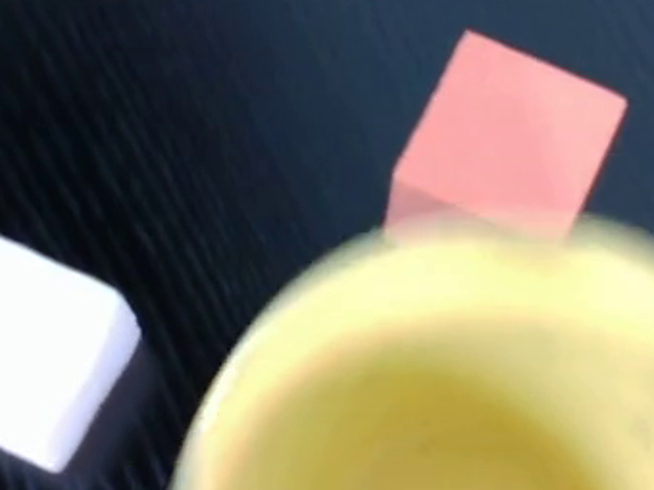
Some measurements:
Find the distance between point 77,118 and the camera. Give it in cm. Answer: Relative to the camera, point 77,118 sits at a depth of 29.2cm.
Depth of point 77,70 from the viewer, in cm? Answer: Relative to the camera, point 77,70 sits at a depth of 29.6cm.
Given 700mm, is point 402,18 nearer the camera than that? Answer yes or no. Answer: Yes.
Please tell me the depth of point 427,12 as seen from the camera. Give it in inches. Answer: Point 427,12 sits 12.2in from the camera.
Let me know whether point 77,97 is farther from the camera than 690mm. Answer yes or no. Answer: No.
